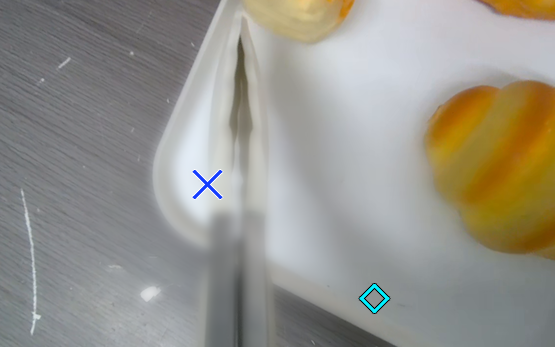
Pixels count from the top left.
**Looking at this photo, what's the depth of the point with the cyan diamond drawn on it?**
16.9 cm.

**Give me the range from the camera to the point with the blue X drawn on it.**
17.8 cm.

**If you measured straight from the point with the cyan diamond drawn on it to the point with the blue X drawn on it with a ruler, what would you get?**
10.4 cm.

